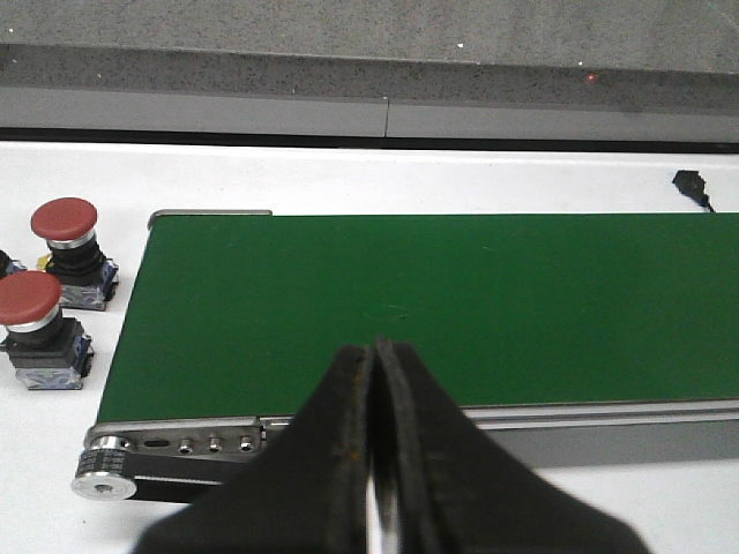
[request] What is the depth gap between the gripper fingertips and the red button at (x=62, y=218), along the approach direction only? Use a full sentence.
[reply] The approach depth from the fingertips to the red button at (x=62, y=218) is about 25.0 cm.
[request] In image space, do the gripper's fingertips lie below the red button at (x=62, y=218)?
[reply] Yes.
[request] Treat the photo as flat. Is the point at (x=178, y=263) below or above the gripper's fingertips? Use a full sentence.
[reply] In the photo, the point at (x=178, y=263) is above the gripper's fingertips.
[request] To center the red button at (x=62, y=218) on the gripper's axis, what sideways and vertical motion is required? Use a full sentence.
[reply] The in-plane displacement from the gripper axis to the red button at (x=62, y=218) amounts to 18.9 cm to the left and 3.4 cm down.
